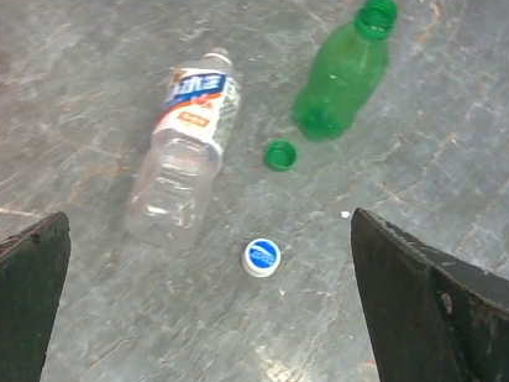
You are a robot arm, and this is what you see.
Which is more compact in actual size, the green cap located at (281, 152) or the green bottle? Answer: the green cap
Considering only the image's vertical axis, to reach the green cap located at (281, 152), which way does the green bottle need to move? Answer: down
In this wrist photo, which way must the green bottle be shifted sideways to sit at the horizontal centre? Answer: left
